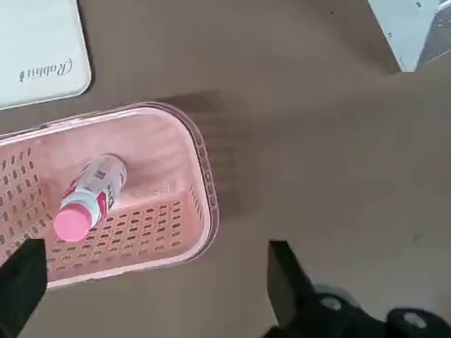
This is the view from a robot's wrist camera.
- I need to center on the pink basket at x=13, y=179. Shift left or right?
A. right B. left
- B.
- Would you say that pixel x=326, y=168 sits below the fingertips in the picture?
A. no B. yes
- A.
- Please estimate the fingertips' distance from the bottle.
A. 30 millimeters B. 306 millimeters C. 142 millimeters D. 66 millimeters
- B.
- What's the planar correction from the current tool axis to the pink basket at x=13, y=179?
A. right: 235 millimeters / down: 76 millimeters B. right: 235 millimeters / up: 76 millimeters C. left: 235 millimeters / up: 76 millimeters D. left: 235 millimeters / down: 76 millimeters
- D.
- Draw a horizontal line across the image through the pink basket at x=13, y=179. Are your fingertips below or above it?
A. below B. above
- A.
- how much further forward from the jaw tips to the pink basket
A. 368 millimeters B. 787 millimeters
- A.
